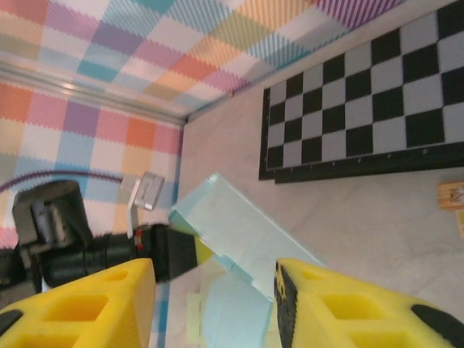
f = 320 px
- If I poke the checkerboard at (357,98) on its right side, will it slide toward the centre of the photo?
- yes
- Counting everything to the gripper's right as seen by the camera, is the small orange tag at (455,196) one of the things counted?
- yes
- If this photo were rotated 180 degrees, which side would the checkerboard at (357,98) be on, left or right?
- left
